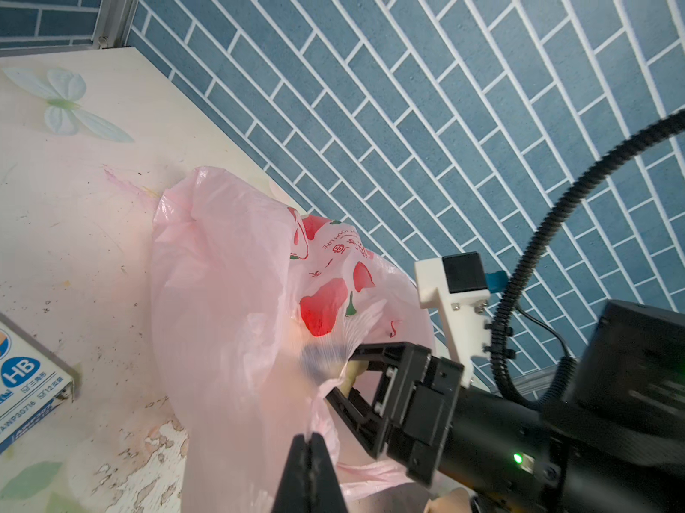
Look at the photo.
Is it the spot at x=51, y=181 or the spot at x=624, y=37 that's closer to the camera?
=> the spot at x=51, y=181
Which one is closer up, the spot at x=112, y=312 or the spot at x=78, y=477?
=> The nearer one is the spot at x=78, y=477.
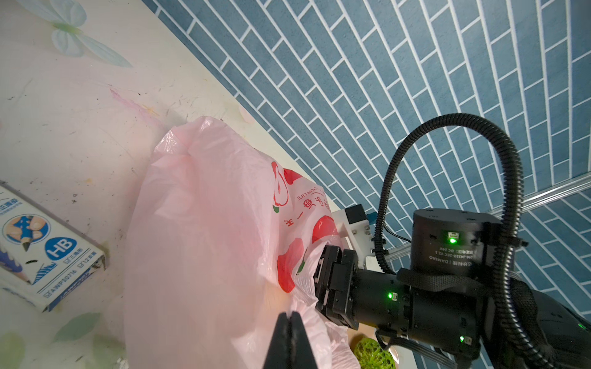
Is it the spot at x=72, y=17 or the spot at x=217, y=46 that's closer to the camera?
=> the spot at x=72, y=17
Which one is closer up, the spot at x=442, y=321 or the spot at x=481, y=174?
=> The nearer one is the spot at x=442, y=321.
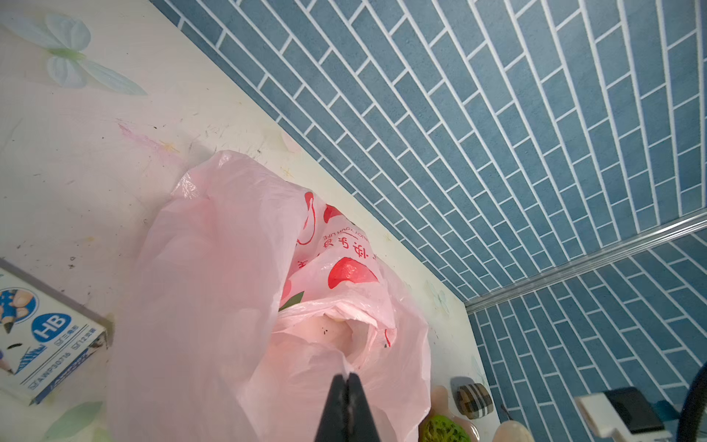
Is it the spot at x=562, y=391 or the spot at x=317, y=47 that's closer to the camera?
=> the spot at x=317, y=47
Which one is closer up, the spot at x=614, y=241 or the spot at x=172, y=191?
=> The nearer one is the spot at x=172, y=191.
